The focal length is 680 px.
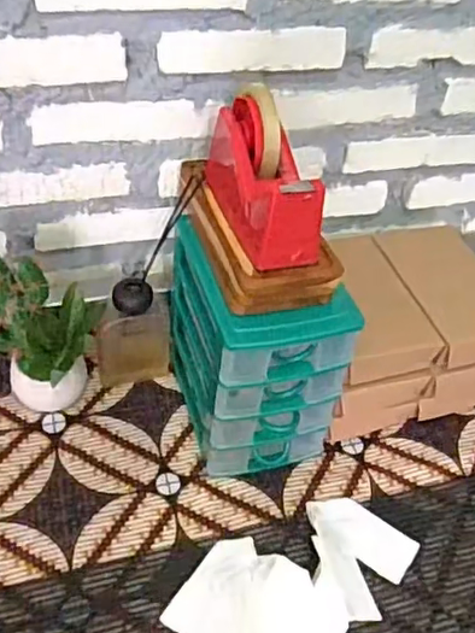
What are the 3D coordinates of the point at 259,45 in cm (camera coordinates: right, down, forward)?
(2.2, -26.3, 65.3)

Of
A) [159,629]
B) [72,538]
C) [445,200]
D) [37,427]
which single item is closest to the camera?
[159,629]

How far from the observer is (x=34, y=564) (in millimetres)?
643

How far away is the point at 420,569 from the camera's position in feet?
2.204

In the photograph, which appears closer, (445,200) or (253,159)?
(253,159)

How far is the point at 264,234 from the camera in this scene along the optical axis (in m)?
0.578

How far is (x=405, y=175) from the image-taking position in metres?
0.858

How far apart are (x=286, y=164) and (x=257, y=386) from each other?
20.8 cm

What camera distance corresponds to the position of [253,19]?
0.634 m

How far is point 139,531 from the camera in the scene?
0.676 meters

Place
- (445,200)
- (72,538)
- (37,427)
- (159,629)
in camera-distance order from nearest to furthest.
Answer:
1. (159,629)
2. (72,538)
3. (37,427)
4. (445,200)

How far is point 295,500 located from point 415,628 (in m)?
0.164

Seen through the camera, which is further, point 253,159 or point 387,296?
point 387,296

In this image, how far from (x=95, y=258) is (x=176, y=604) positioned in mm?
381

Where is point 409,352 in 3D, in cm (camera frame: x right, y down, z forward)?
(19.1, 4.0, 75.6)

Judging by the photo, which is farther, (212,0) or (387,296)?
(387,296)

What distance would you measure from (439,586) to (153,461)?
314 mm

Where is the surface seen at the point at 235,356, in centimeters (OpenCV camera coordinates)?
(-0.2, 3.5, 60.0)

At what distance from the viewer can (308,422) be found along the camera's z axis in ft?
2.349

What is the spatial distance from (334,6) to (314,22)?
2.5 centimetres

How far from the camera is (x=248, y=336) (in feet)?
1.981

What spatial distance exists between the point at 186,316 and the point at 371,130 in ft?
0.984

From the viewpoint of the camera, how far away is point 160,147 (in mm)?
699
